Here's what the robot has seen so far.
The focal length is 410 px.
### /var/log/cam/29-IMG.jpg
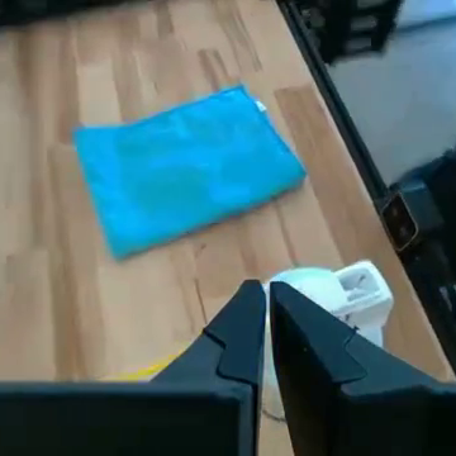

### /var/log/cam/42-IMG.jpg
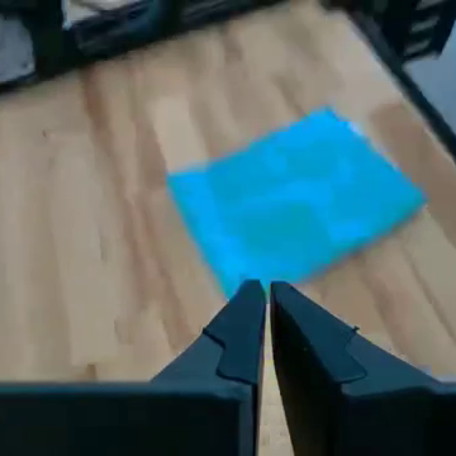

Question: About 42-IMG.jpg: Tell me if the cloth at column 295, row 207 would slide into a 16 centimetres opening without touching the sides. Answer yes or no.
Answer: no

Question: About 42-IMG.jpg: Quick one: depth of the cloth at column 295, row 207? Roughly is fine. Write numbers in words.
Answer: forty centimetres

